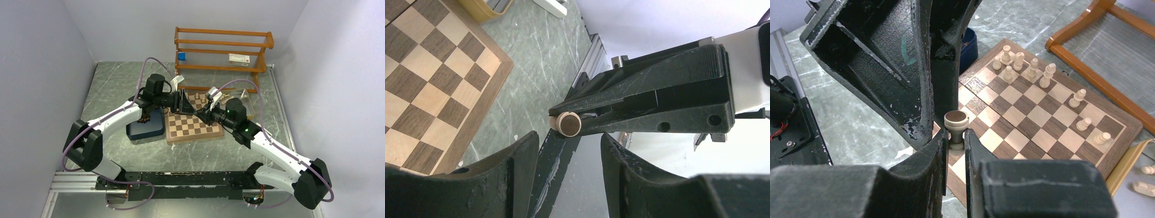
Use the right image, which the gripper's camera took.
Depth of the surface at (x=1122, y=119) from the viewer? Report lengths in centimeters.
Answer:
32 cm
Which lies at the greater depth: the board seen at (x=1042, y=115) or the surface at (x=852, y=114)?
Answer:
the surface at (x=852, y=114)
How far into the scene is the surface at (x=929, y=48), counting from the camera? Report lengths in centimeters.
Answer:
11 cm
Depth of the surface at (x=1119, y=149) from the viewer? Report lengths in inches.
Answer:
12 in
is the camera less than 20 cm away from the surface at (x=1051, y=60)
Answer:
no
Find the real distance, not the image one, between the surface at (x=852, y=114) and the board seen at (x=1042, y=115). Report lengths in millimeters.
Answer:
374 mm
